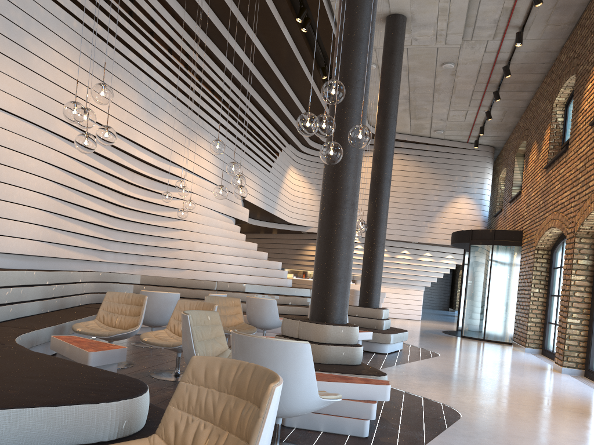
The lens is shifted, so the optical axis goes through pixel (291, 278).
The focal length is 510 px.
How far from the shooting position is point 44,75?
5661 millimetres

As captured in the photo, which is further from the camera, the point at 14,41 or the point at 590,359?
the point at 590,359

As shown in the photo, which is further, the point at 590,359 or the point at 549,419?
the point at 590,359

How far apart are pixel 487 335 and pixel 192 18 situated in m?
9.58

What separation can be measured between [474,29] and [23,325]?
928cm

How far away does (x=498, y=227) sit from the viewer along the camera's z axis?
53.8ft

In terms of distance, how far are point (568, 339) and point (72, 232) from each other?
303 inches

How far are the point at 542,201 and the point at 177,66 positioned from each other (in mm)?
7647

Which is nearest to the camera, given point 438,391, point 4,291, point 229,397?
point 229,397

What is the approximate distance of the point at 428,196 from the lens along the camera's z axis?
17080 millimetres

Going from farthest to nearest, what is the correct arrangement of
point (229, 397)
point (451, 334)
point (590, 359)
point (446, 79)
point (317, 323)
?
point (451, 334) > point (446, 79) > point (590, 359) > point (317, 323) > point (229, 397)

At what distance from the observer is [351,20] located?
4.89 meters

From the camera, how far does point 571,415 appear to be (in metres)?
5.12

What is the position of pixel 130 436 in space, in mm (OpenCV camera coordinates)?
(-677, 669, 2161)

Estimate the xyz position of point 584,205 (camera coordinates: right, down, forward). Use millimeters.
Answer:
(4460, -1101, 7775)

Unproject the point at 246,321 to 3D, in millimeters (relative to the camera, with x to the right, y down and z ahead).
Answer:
(-775, 764, 8965)

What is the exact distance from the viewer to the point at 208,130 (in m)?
9.92

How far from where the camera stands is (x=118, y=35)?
6893 mm

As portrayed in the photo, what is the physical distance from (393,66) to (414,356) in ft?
16.9

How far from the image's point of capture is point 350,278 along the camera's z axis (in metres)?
4.98

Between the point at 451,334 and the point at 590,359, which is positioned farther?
the point at 451,334

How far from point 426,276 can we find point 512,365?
34.8ft

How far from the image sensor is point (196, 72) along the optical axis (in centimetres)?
936
